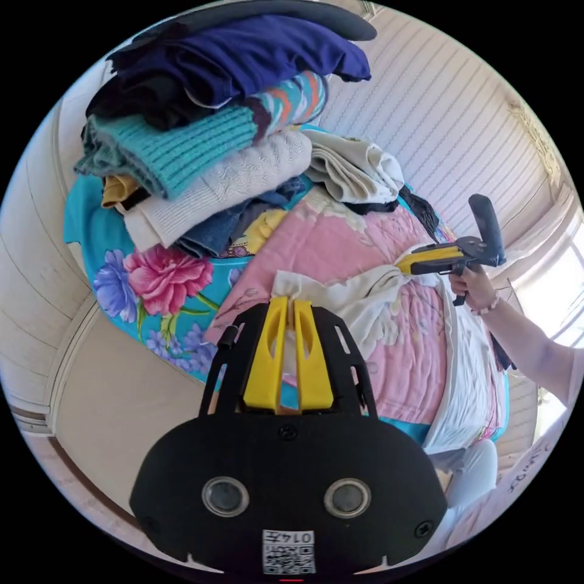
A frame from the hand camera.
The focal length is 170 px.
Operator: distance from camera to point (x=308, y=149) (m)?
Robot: Depth: 0.270 m.
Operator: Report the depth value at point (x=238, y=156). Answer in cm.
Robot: That's 18.9 cm.
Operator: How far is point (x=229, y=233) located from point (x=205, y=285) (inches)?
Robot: Around 3.1 in, point to point.
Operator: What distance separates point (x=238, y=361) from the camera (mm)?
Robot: 74 mm or so.
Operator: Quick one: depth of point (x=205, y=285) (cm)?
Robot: About 20.6 cm from the camera.
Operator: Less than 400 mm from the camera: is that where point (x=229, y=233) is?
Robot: Yep.
